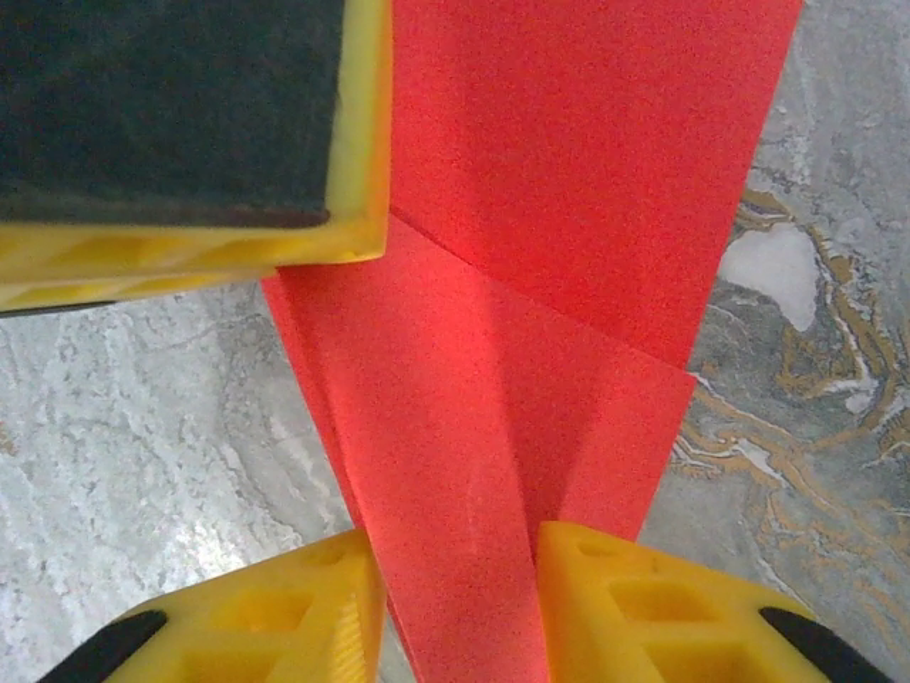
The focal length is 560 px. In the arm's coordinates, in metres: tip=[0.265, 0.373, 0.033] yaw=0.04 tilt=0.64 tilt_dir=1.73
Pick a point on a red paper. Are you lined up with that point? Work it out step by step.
Red paper: pixel (498, 387)
Going straight down, the gripper lands at: (465, 548)
Gap right in the image ≈ 0.007 m
Gap up in the image ≈ 0.028 m
Image right, in the arm's axes = (cos(yaw), sin(yaw)) = (cos(0.04), sin(0.04)) = (0.999, 0.040)
Image up, in the arm's axes = (-sin(yaw), cos(yaw)) = (-0.040, 0.999)
Move = gap right · image right + gap up · image up = 0.007 · (0.999, 0.040) + 0.028 · (-0.040, 0.999) = (0.006, 0.028) m
New position = tip + move = (0.265, 0.373) + (0.006, 0.028) = (0.271, 0.401) m
Distance to move = √(0.006² + 0.028²) = 0.029 m
Lined up (within 0.02 m)? 0.029 ≥ 0.02, so no
